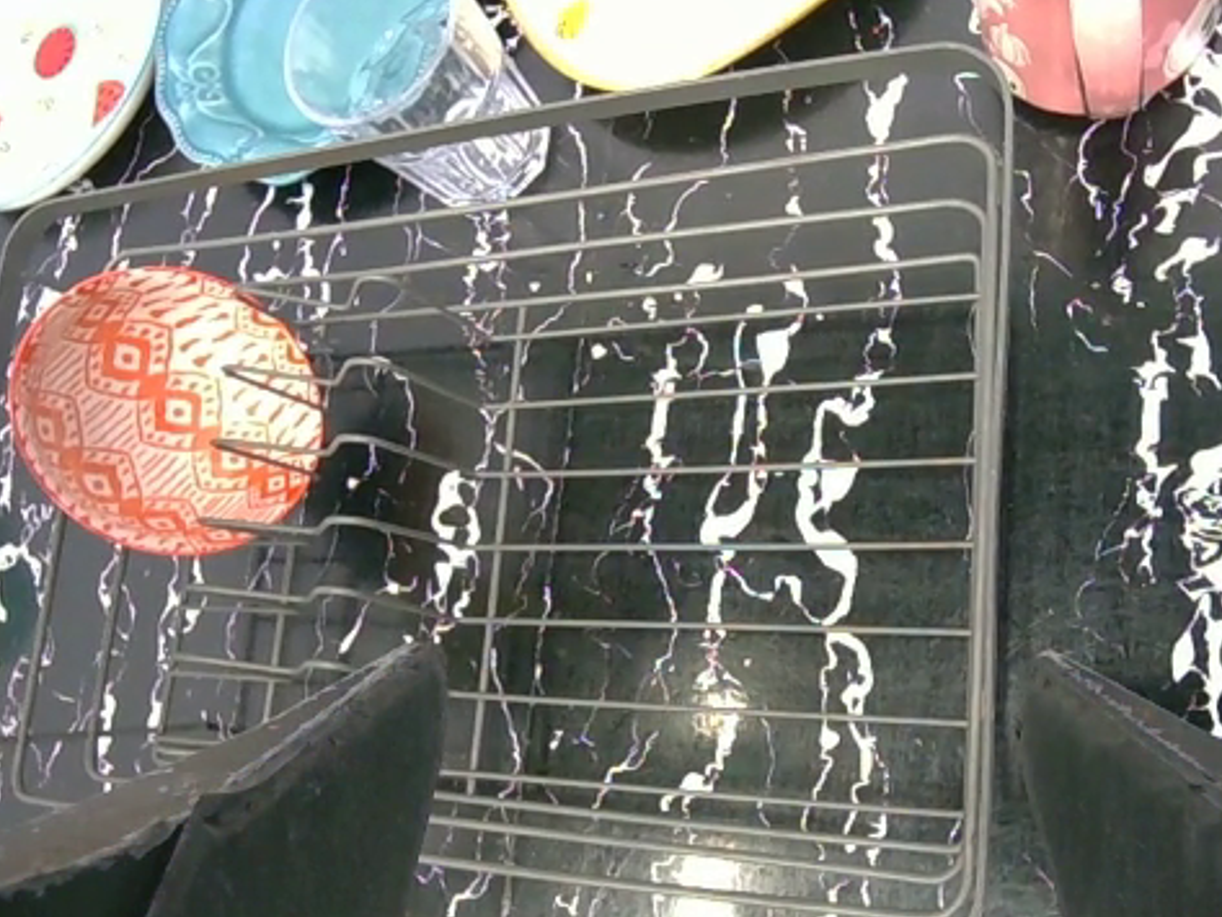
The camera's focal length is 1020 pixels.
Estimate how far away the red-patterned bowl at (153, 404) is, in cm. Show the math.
True size ≈ 11.5 cm
Edge pixels: (166, 267), (166, 554)
Apparent size = 554 - 267 = 287 px
Depth = focal length × true size / apparent size = 1020 × 11.5 / 287 = 40.9 cm
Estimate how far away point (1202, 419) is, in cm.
34.9
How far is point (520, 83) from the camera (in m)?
0.445
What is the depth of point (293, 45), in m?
0.414
